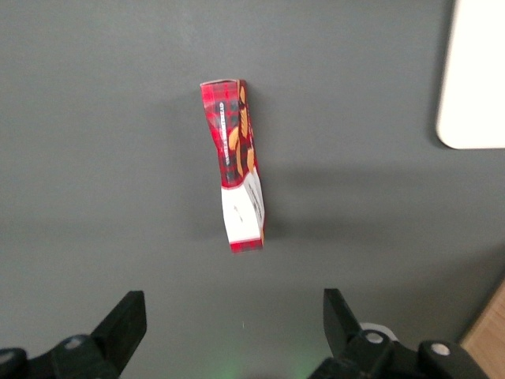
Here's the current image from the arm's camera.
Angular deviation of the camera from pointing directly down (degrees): 18 deg
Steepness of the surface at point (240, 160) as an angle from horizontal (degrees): 77 deg
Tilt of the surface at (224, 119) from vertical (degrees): 69 deg
